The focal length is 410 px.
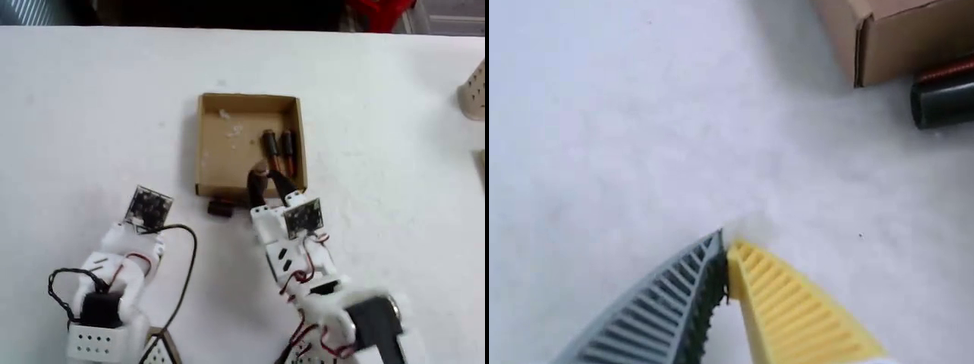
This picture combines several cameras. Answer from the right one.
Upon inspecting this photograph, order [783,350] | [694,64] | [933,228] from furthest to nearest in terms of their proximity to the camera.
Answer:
[694,64] → [933,228] → [783,350]

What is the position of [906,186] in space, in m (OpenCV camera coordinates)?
(0.074, 0.002, 0.171)

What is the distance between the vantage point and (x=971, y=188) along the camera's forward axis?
0.16m

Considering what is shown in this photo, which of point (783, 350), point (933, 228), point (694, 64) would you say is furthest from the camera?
point (694, 64)

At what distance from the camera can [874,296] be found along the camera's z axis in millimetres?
161

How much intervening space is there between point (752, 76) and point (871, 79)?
0.06 m

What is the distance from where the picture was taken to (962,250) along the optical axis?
0.16 meters

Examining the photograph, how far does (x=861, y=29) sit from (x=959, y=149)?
0.07 meters

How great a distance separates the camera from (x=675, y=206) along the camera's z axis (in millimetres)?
205

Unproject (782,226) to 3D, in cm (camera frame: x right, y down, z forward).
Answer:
(2.3, 2.0, 18.3)

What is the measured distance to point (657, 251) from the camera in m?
0.20

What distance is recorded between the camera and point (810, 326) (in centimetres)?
9.1

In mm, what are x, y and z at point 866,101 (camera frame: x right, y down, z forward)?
(63, -38, 191)

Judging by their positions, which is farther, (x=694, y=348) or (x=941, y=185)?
(x=941, y=185)

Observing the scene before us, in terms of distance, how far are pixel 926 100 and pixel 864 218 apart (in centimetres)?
5.5

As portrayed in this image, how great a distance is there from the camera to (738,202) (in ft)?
0.64

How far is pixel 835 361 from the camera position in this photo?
8.1cm

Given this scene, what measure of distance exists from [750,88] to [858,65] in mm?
56

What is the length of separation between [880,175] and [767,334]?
10.9cm

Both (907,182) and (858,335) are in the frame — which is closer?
(858,335)

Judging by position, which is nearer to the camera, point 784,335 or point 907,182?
point 784,335

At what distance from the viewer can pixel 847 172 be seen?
0.597 feet

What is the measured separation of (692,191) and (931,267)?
0.364 feet
